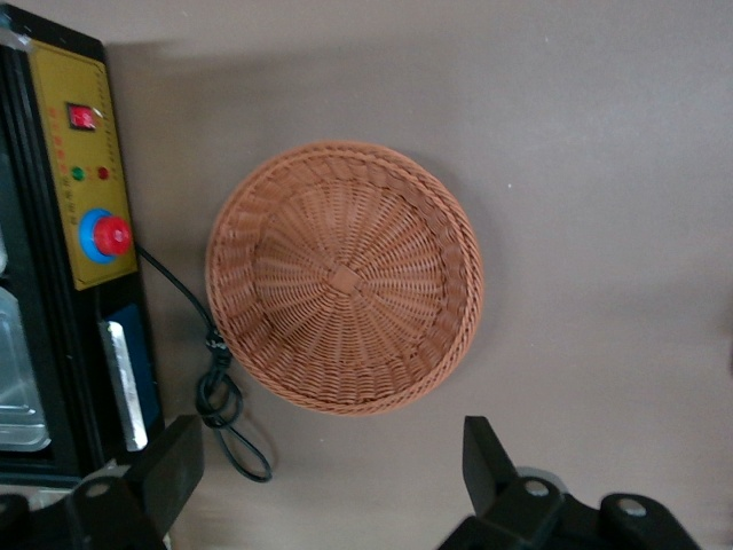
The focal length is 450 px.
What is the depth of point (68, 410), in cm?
43.6
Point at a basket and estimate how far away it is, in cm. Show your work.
Location: (345, 275)
Edge pixels: (206, 277), (482, 277)
Apparent span = 482 - 206 = 276 px
Physical span ≈ 29.0 cm
Depth = focal length * physical span / apparent span = 450 * 29.0 / 276 = 47.3 cm
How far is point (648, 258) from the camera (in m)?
0.463
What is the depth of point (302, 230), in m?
0.493
